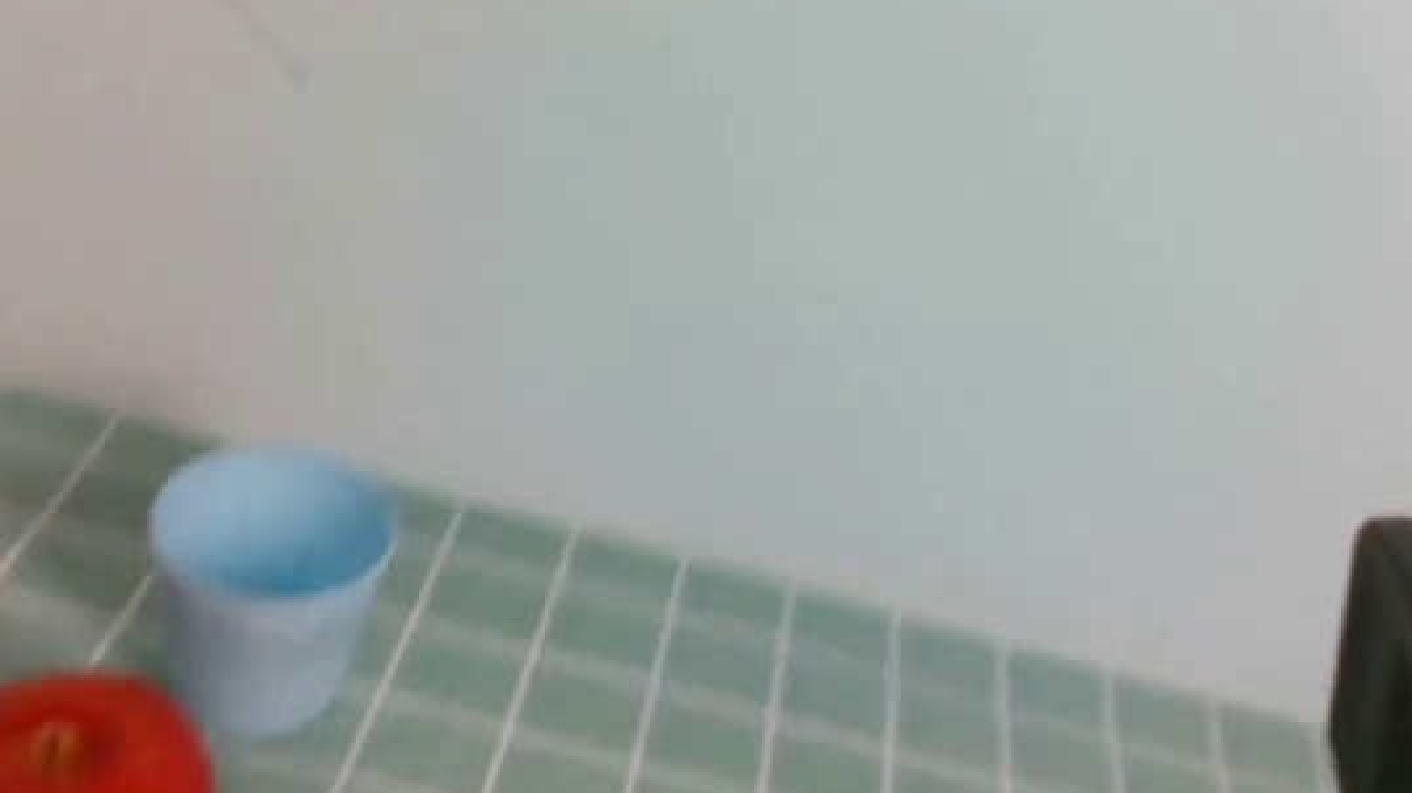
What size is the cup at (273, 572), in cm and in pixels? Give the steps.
Physical size ≈ 9.8 cm
Endpoints: (273, 451), (273, 734)
Size in the image = 734 - 451 = 283 px
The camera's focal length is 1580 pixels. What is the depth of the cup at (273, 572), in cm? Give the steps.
Depth = focal length × physical size / size in the image = 1580 × 9.8 / 283 = 54.7 cm
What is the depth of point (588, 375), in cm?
65.1
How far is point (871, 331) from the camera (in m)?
0.63
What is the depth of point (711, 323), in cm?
63.4
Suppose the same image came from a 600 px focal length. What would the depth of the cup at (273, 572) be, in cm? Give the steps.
Depth = focal length × physical size / size in the image = 600 × 9.8 / 283 = 20.8 cm
